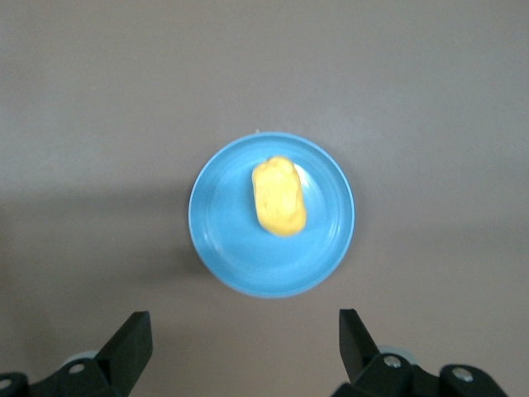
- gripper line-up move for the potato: 0.028 m right / 0.040 m up
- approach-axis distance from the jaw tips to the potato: 0.202 m
